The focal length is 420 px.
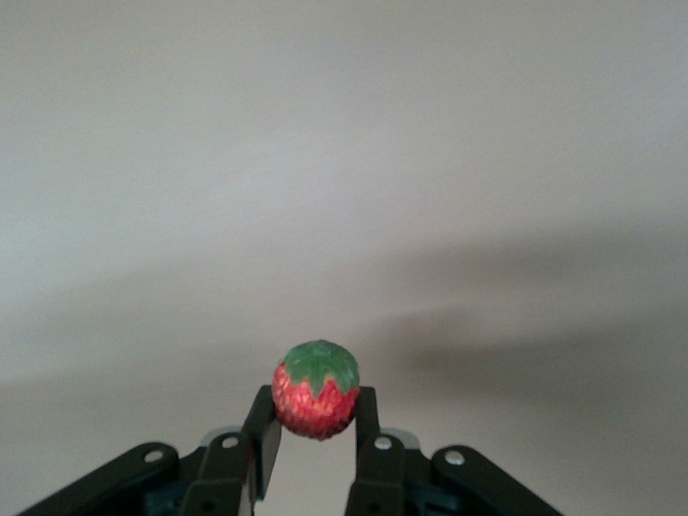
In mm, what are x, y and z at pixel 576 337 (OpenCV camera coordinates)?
(131, 44, 235)

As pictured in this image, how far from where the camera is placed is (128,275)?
280 mm

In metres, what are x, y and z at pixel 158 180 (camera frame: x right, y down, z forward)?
(-0.121, -0.051, 0.267)

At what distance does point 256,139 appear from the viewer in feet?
0.83

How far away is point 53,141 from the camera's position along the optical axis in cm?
27.7

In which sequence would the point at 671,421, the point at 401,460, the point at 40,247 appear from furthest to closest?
the point at 40,247 → the point at 671,421 → the point at 401,460

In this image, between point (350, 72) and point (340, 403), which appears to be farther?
point (350, 72)

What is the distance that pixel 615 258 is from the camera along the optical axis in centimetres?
22.6

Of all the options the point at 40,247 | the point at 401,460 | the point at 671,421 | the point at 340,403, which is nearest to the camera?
the point at 401,460

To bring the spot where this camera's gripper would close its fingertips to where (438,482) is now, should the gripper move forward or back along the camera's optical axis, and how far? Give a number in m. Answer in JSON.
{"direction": "back", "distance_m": 0.057}

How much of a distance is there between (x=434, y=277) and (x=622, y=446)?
0.477ft

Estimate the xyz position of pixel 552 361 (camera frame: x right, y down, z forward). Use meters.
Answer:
(0.119, 0.059, 0.239)

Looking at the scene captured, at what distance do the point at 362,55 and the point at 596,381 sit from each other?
0.750 feet

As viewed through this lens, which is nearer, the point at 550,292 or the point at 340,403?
the point at 340,403

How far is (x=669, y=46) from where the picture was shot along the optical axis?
20.8 centimetres

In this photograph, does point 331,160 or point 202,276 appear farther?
point 202,276

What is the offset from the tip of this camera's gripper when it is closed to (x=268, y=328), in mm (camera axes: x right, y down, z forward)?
(-40, -16, 103)

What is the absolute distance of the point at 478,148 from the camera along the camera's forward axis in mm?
231

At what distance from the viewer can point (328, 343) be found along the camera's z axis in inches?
6.00

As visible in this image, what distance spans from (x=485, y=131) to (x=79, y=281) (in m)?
0.28

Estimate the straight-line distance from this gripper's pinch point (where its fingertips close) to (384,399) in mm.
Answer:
105

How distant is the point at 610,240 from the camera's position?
0.738 ft

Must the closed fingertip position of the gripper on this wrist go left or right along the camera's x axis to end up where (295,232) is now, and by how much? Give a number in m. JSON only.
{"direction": "left", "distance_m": 0.021}

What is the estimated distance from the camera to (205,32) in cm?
24.9

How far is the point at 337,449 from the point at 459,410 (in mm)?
83

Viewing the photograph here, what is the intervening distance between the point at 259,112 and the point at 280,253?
86 mm

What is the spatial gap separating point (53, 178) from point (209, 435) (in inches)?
9.60
